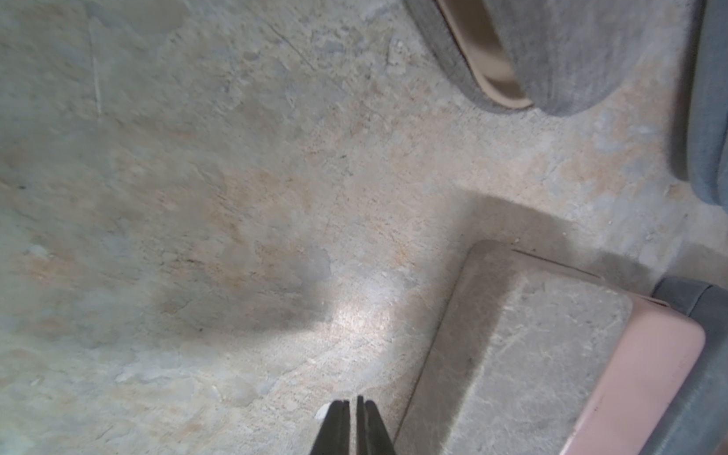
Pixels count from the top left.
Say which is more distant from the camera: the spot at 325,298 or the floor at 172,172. spot at 325,298
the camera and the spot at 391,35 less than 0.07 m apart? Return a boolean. False
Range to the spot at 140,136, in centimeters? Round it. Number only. 8
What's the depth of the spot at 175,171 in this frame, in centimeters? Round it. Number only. 9
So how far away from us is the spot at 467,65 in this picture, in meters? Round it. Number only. 0.09
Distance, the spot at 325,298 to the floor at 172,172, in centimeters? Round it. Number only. 6
